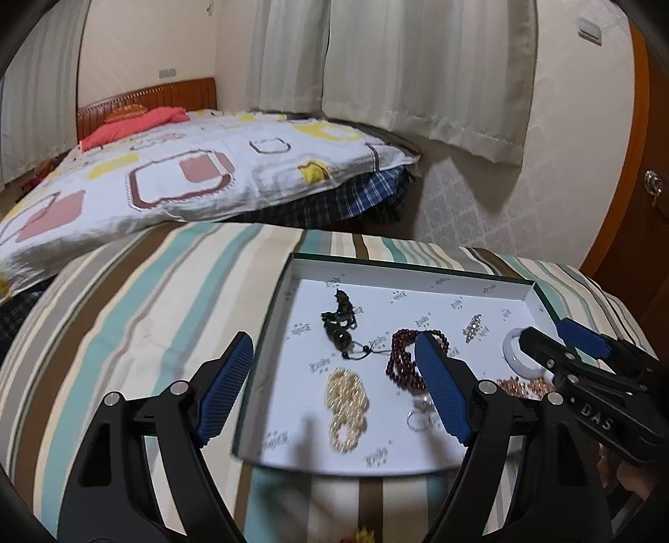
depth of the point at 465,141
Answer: approximately 66.2 cm
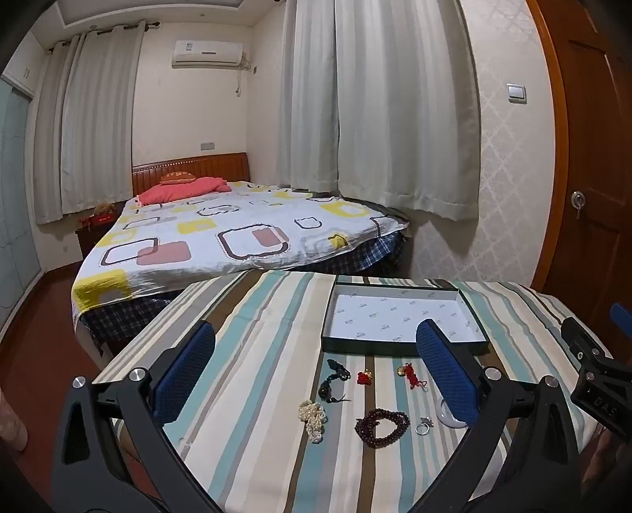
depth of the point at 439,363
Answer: approximately 8.6 cm
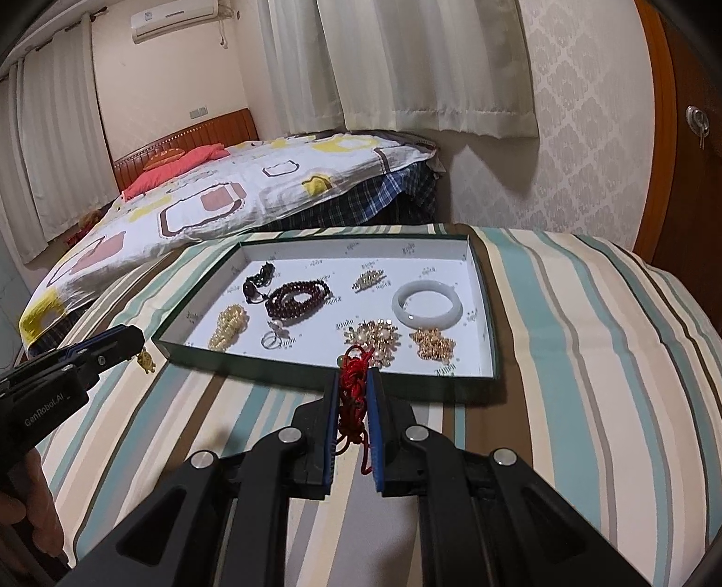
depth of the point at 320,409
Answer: approximately 8.8 cm
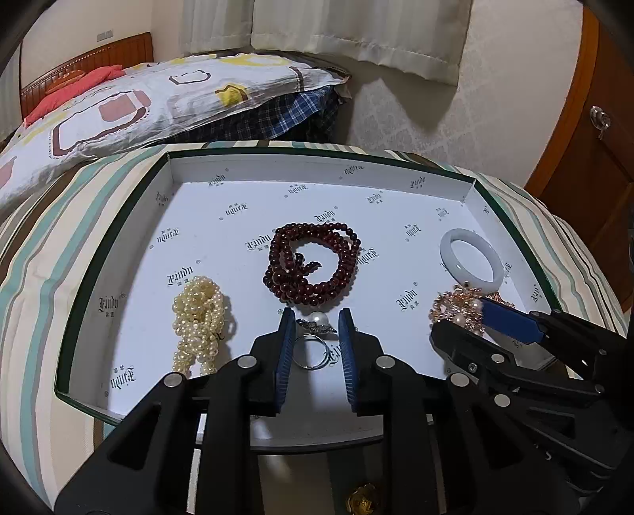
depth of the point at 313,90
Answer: approximately 64.1 cm
